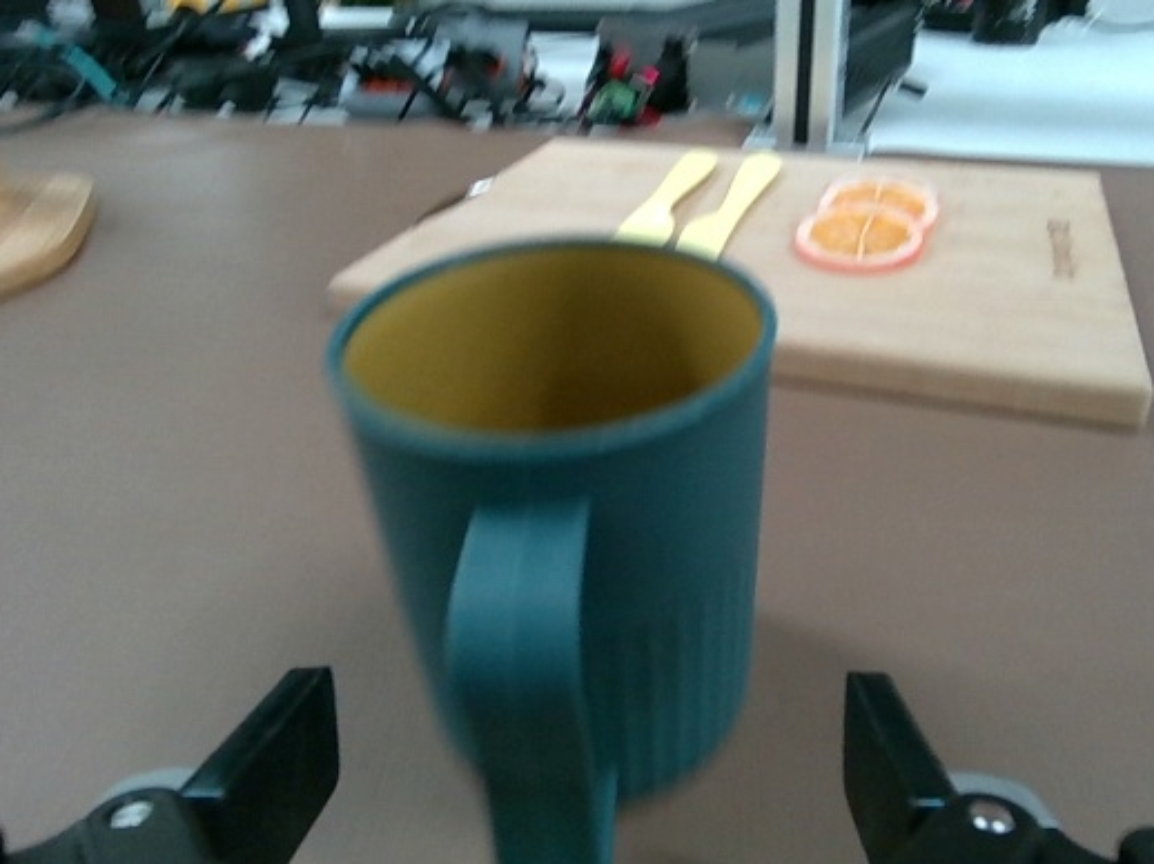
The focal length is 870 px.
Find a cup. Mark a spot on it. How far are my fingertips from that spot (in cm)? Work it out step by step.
Where the fingertips would meet: at (589, 721), depth ≈ 16.4 cm
Cup: at (555, 401), depth ≈ 20.0 cm
Ahead = object depth - fingertip depth = 20.0 - 16.4 = 3.6 cm
Right of the fingertips ≈ -1.0 cm
Down from the fingertips ≈ -6.1 cm
Total distance = √(ahead² + right² + down²) = √(3.6² + (-1.0)² + (-6.1)²) = 7.2 cm
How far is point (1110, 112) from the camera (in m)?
0.684
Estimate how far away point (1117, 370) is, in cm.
29.4
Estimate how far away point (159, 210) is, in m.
0.538
